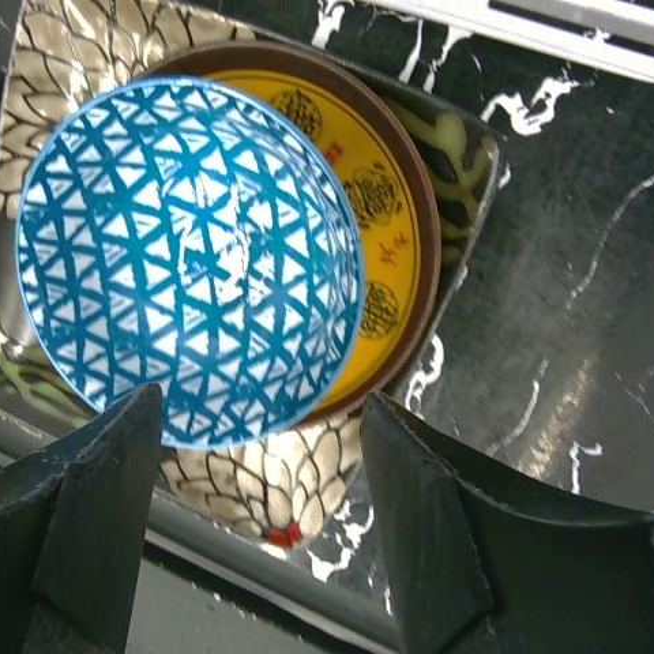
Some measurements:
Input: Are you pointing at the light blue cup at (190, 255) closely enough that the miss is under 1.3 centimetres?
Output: No
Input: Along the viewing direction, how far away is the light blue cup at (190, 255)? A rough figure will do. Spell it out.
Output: Twenty centimetres
